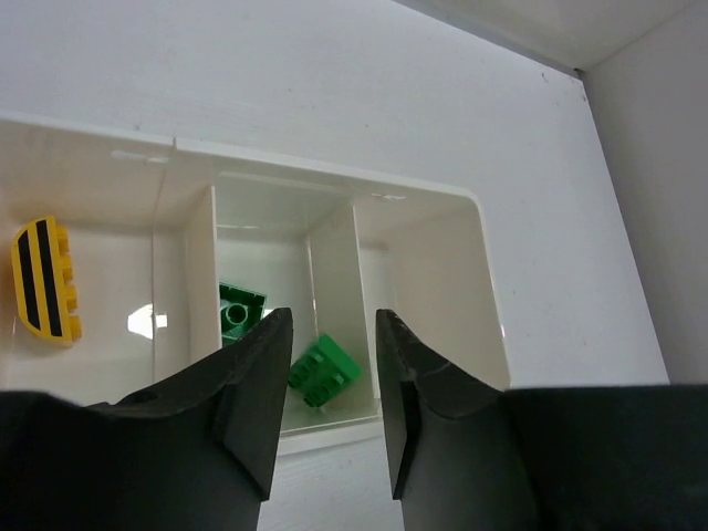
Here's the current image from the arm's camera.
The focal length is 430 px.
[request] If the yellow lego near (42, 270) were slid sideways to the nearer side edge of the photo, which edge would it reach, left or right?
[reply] left
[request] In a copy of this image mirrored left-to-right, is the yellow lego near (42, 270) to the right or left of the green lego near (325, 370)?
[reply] right
